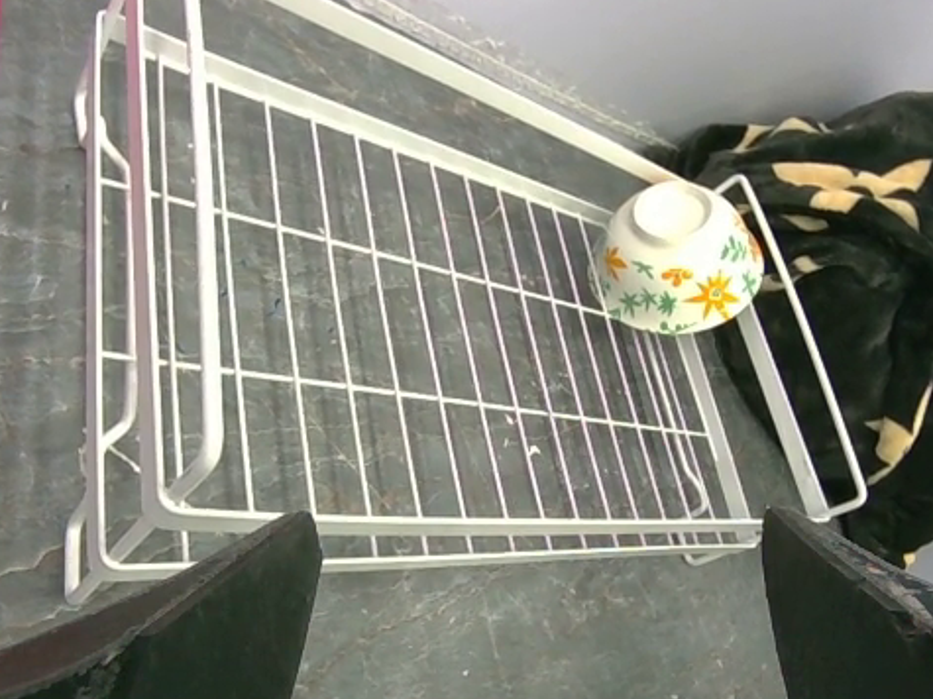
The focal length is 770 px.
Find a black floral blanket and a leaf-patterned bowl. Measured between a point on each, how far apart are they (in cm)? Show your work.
Black floral blanket: at (904, 205), depth ≈ 63.0 cm
Leaf-patterned bowl: at (678, 262), depth ≈ 49.2 cm
Gap across the image ≈ 22.5 cm
Depth gap = 63.0 − 49.2 = 13.8 cm
Total distance = √(gap across the image² + depth gap²) = √(22.5² + 13.8²) = 26.4 cm
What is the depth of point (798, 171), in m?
0.672
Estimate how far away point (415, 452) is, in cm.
42.4
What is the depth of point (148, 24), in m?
0.425
